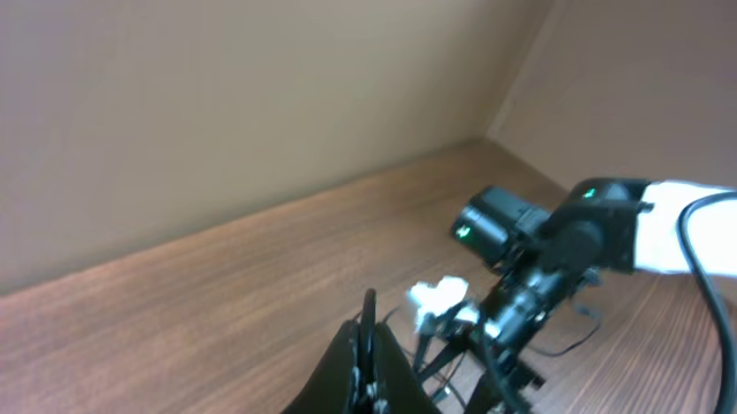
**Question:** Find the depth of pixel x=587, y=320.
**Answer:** 0.615 metres

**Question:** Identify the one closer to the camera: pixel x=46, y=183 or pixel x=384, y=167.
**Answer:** pixel x=46, y=183

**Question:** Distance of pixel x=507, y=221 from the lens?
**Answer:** 0.354 metres

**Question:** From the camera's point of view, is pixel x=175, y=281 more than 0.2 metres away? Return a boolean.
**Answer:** true

